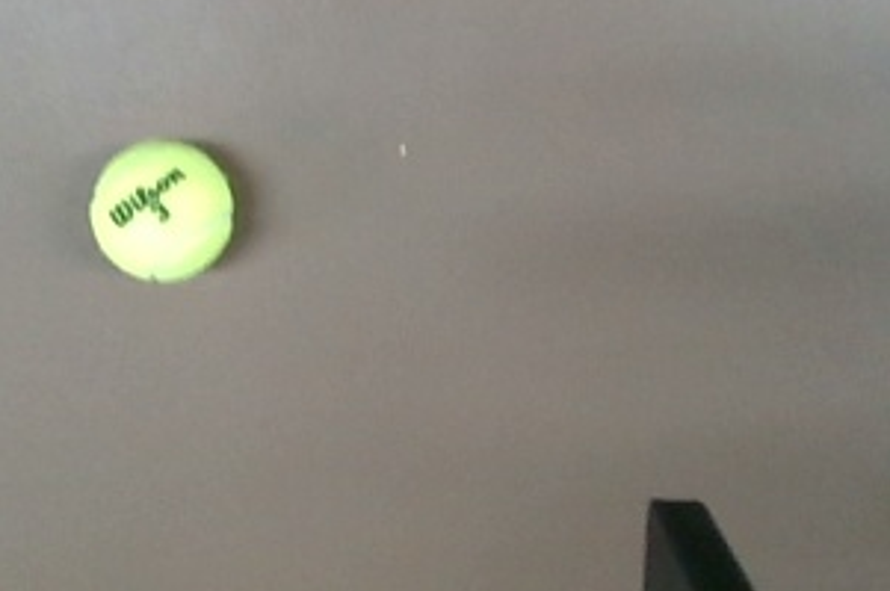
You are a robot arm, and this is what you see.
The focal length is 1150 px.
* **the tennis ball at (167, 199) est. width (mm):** 68
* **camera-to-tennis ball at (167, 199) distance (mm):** 543
